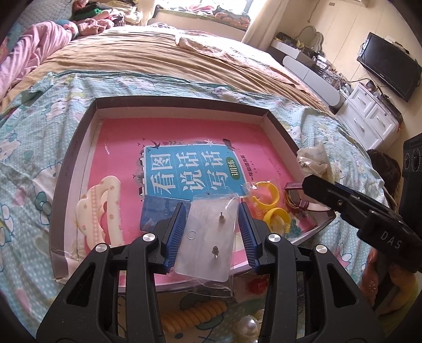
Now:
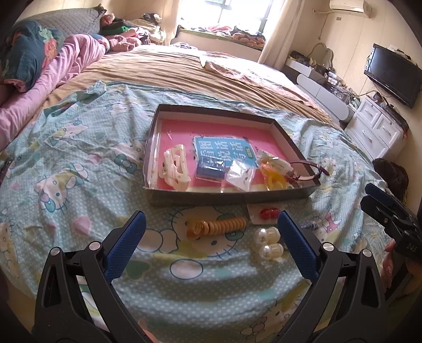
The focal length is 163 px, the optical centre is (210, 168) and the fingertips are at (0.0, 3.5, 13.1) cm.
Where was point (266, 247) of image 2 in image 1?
[256, 342]
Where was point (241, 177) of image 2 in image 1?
[216, 222]
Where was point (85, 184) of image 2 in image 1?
[11, 241]
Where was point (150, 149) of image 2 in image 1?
[70, 182]
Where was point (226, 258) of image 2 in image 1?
out of view
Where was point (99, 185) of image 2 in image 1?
[22, 247]
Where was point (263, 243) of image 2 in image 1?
[252, 337]
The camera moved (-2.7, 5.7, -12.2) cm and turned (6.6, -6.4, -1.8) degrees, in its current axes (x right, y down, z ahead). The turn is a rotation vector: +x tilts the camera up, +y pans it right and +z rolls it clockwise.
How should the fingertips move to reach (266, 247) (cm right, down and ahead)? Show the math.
Match in image 1: (256, 342)
Lens distortion: too large to triangulate
Depth ≈ 16.9 cm
Right of the camera ≈ 6.6 cm
Down from the camera ≈ 9.4 cm
From the fingertips = (right, down, depth) - fingertips = (6.6, 9.4, 16.9) - (0.0, 3.5, 13.1) = (6.6, 5.9, 3.8) cm
Between the fingers? no
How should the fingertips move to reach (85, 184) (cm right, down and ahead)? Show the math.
Match in image 1: (11, 241)
Lens distortion: too large to triangulate
Depth ≈ 18.9 cm
Right of the camera ≈ -18.8 cm
Down from the camera ≈ 2.3 cm
From the fingertips = (right, down, depth) - fingertips = (-18.8, 2.3, 18.9) - (0.0, 3.5, 13.1) = (-18.8, -1.2, 5.8) cm
Between the fingers? no
